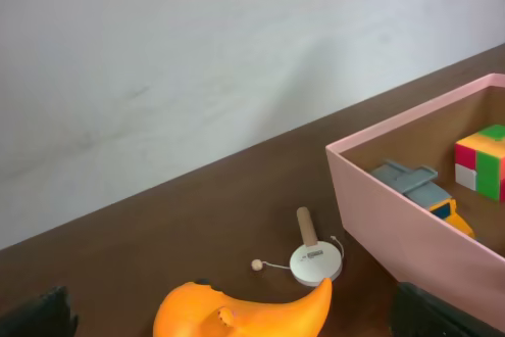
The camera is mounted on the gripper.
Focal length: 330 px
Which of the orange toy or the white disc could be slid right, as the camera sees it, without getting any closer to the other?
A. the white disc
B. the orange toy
A. the white disc
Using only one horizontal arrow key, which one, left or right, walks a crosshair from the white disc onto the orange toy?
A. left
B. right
A. left
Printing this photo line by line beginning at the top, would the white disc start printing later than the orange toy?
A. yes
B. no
B. no
